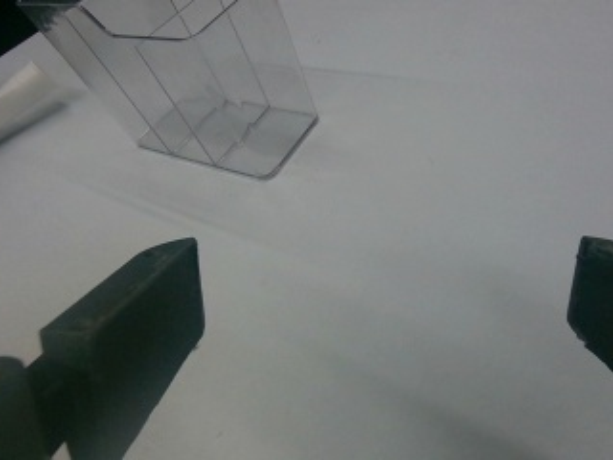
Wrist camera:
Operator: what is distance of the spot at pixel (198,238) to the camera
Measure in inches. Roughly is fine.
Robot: Somewhere near 9 in.
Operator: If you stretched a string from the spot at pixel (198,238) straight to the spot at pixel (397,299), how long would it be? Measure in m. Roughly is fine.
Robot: I'd say 0.11 m.
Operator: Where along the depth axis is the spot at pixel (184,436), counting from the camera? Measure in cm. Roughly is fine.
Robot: Approximately 16 cm.
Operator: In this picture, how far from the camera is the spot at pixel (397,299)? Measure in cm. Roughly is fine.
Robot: The camera is 17 cm from the spot at pixel (397,299).
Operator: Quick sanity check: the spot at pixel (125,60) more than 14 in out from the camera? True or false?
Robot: False
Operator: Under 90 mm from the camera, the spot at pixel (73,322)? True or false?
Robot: True
